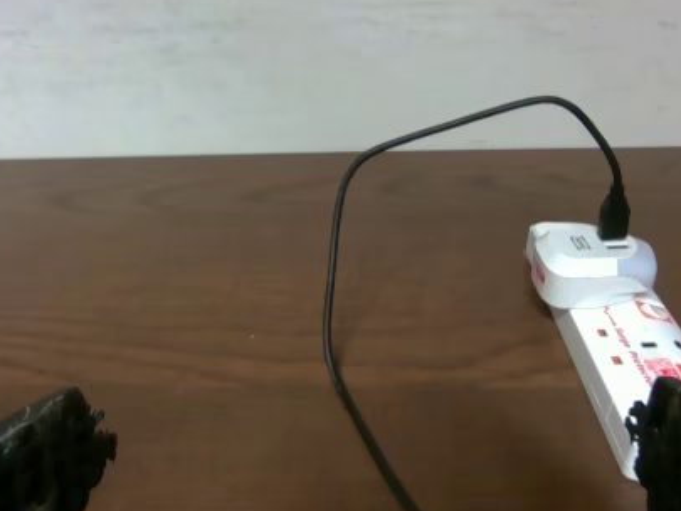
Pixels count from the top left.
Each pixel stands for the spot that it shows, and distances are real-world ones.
**Question:** Tell me the distance between pixel <611, 71> and pixel <609, 254>. A rough figure will do.
**Answer:** 327 millimetres

**Question:** Which of the two, pixel <301, 98> or pixel <552, 385>, is further from the camera?
**Answer:** pixel <301, 98>

**Question:** Pixel <611, 71> is how far from the camera? A rough figure will do.
**Answer:** 554 millimetres

**Question:** Which is the far one, pixel <290, 61> or pixel <609, 254>?
**Answer:** pixel <290, 61>

**Question:** Is it the case that pixel <397, 283> lies farther from the camera than pixel <251, 453>? Write 1 for yes and 0 for no.
**Answer:** 1

**Question:** Please give distance of pixel <290, 61> from pixel <301, 98>. A rough figure will do.
**Answer:** 41 millimetres

